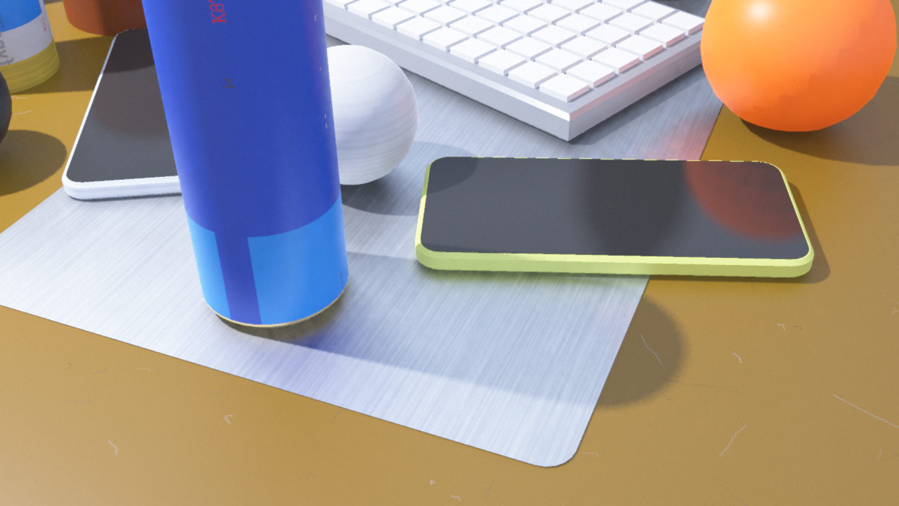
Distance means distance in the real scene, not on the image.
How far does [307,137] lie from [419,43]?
0.20 metres

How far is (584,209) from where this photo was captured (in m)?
0.40

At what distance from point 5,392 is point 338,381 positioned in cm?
10.9

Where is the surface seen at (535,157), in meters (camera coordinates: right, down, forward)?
(0.036, -0.040, 0.430)

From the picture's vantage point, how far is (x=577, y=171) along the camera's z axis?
42.1 centimetres

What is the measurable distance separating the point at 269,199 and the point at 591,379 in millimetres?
119

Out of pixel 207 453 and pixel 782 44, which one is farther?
pixel 782 44

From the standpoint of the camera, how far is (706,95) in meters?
0.49

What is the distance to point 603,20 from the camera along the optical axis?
51.9 centimetres

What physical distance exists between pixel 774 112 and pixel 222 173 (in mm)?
240

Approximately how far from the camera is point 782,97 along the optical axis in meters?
0.42

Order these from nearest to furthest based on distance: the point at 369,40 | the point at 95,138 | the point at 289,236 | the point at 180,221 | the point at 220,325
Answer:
the point at 289,236 → the point at 220,325 → the point at 180,221 → the point at 95,138 → the point at 369,40

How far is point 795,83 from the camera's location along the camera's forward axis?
16.45 inches

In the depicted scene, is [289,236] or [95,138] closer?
[289,236]

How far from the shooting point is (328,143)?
1.081ft

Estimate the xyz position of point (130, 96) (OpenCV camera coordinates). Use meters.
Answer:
(-0.150, -0.073, 0.480)

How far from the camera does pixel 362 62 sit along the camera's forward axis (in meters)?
0.40
